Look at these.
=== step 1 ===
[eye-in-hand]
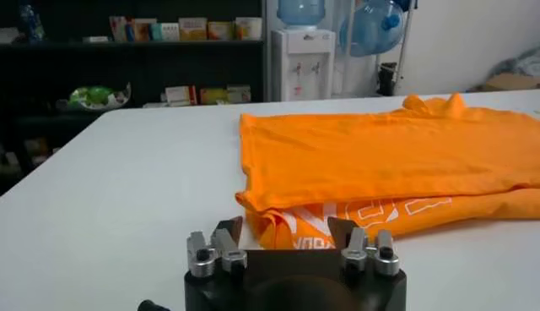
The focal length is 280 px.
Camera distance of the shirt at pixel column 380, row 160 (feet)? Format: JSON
{"result_ft": 1.2}

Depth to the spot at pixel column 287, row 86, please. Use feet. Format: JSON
{"result_ft": 5.1}

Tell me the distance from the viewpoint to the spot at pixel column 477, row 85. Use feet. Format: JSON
{"result_ft": 7.1}

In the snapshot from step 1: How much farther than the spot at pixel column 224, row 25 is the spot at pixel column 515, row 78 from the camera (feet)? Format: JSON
{"result_ft": 1.2}

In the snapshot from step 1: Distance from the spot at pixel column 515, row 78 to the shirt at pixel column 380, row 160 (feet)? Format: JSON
{"result_ft": 7.6}

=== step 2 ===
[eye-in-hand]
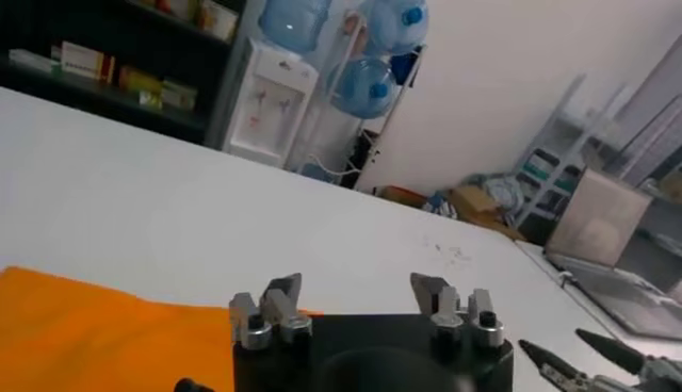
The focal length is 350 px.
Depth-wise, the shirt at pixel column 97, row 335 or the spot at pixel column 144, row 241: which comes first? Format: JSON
{"result": "shirt at pixel column 97, row 335"}

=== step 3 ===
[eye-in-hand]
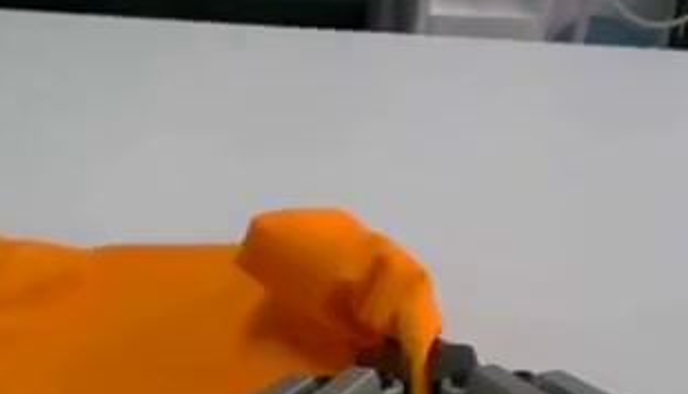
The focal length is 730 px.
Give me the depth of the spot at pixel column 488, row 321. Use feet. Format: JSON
{"result_ft": 1.1}

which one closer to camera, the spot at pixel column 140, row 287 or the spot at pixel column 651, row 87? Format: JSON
{"result": "spot at pixel column 140, row 287"}

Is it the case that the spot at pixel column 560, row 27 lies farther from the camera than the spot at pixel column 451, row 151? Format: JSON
{"result": true}

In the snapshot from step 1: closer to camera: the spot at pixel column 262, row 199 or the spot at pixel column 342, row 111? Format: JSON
{"result": "spot at pixel column 262, row 199"}

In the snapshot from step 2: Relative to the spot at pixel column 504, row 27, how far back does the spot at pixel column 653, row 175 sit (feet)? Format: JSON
{"result_ft": 1.6}

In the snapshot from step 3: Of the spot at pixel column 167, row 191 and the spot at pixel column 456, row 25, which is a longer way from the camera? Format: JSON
{"result": "spot at pixel column 456, row 25"}

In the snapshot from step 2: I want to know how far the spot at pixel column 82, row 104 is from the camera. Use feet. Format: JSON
{"result_ft": 5.2}

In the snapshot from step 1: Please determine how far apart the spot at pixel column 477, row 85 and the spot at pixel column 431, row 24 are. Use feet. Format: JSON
{"result_ft": 2.3}

